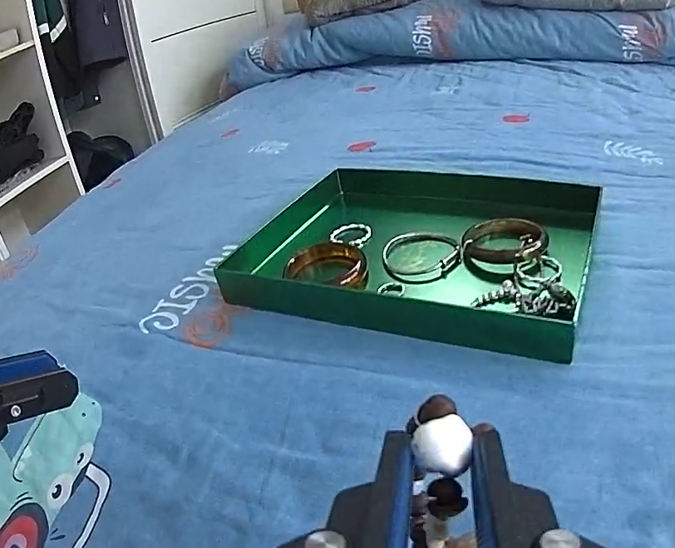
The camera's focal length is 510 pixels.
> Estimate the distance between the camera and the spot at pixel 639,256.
38.3 centimeters
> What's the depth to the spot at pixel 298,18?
148.4 centimeters
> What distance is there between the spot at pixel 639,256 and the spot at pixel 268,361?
31.9 centimeters
